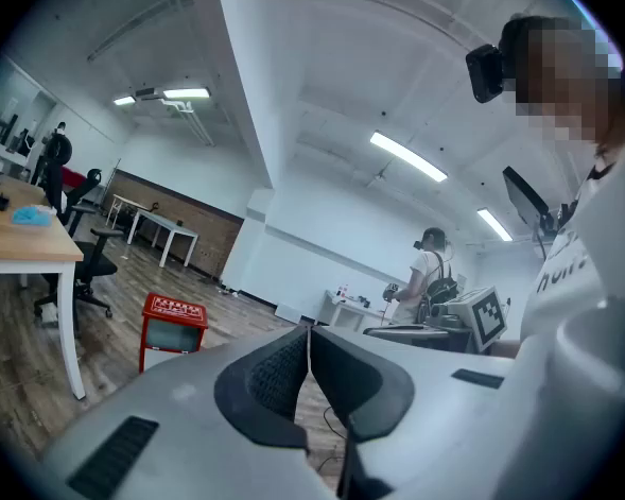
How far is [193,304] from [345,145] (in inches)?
127.78

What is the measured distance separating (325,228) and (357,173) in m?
1.28

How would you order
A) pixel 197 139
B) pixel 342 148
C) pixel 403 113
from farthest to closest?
pixel 197 139 > pixel 342 148 > pixel 403 113

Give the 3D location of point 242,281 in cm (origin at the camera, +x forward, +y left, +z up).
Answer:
(294.0, 135.8, -62.4)

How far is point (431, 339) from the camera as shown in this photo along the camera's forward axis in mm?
155

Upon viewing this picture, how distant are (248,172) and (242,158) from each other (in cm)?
42.0

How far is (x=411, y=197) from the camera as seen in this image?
293.4 centimetres

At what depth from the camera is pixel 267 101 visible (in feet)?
4.42

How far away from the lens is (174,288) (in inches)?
72.72

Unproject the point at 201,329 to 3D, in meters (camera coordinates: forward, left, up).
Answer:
(0.738, 0.622, -0.451)

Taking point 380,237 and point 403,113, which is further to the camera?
point 380,237

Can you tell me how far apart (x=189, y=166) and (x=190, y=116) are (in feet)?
4.05

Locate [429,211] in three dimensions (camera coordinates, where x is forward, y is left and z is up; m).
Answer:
(3.215, -2.690, 0.875)

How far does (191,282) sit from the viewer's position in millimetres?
2332

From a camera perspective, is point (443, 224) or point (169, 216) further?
point (443, 224)

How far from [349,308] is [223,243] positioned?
272.0 centimetres

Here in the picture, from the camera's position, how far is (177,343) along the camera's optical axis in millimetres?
773

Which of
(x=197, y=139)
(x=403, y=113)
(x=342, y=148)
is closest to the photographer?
(x=403, y=113)

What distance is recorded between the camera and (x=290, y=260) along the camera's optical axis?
3.13 meters

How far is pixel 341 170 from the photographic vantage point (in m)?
3.19

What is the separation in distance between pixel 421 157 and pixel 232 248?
11.212ft

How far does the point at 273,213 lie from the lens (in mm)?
3102

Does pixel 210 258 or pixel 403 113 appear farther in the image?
pixel 210 258
